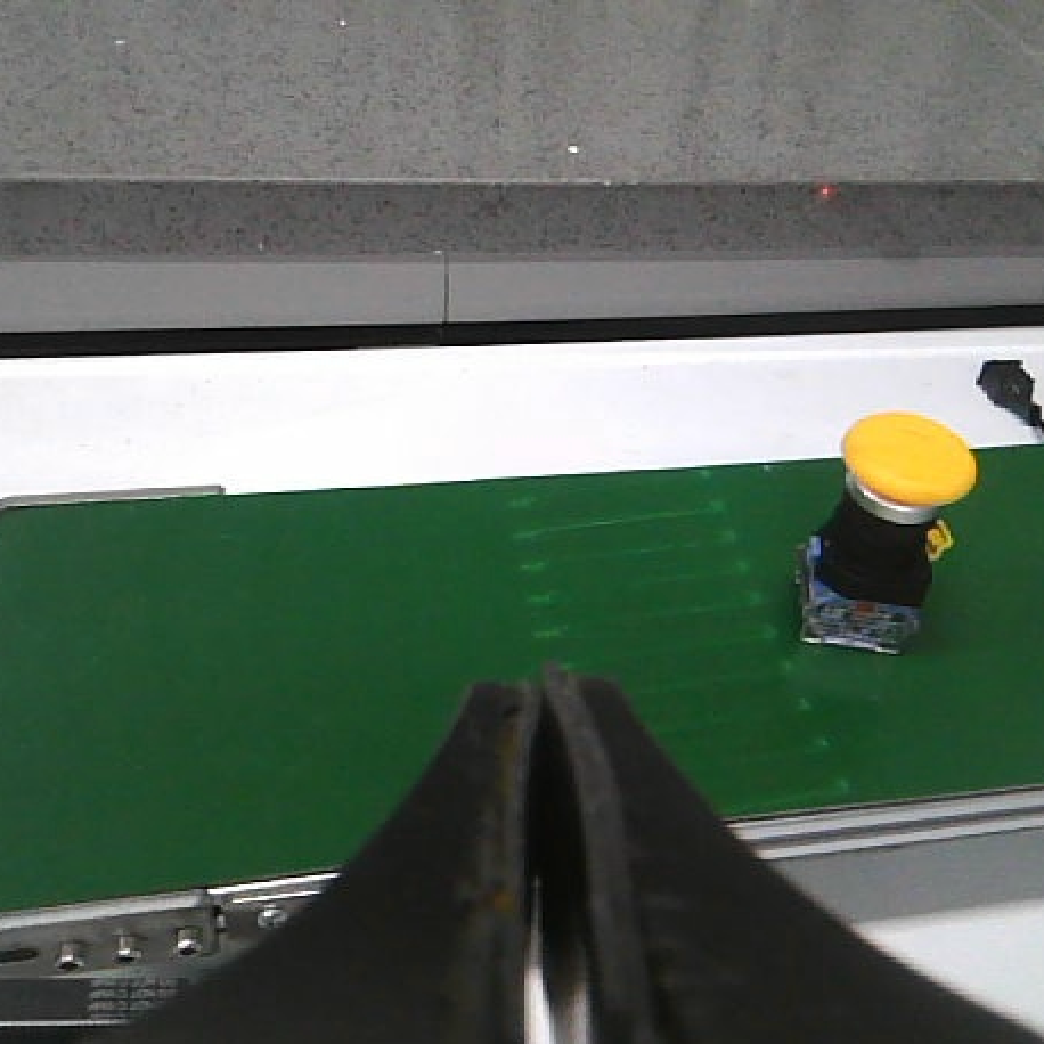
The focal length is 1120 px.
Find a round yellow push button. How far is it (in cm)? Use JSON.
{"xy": [903, 457], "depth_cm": 33.0}
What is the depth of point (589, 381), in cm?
57.7
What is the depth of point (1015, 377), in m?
0.59
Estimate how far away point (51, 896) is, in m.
0.29
